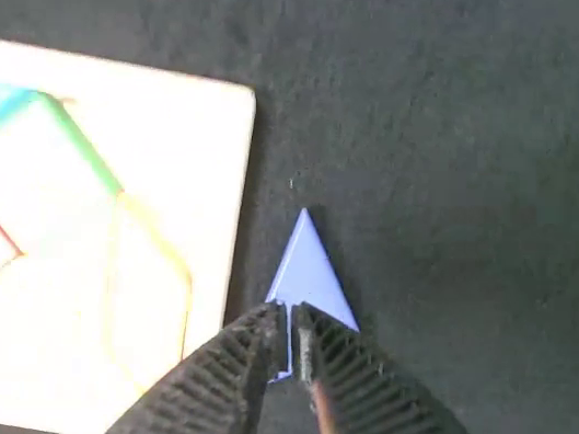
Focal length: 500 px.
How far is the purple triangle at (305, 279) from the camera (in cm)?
17.4
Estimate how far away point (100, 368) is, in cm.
16.8
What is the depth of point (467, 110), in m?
0.155
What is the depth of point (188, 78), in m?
0.153
